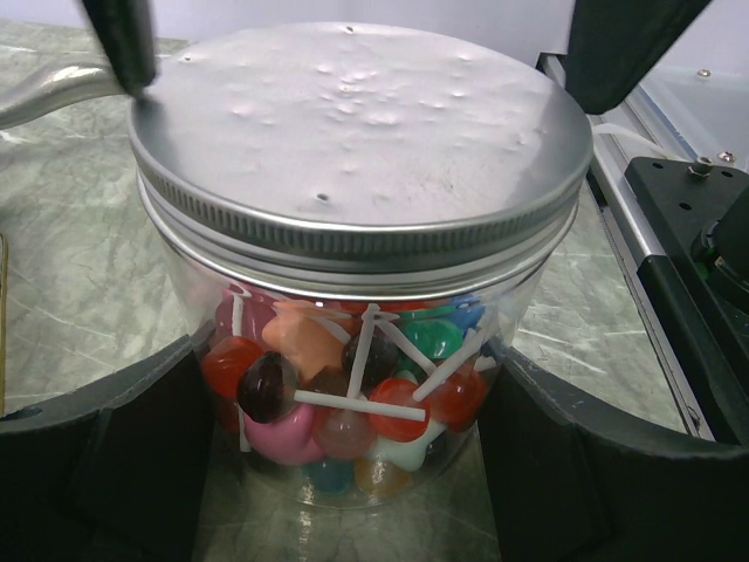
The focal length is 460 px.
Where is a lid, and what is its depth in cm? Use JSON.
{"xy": [313, 146], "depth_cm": 6.9}
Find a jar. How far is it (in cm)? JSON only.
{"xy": [359, 190], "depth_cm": 6.2}
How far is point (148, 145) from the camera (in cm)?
6.6
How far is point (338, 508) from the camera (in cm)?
12.8
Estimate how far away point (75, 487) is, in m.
0.066
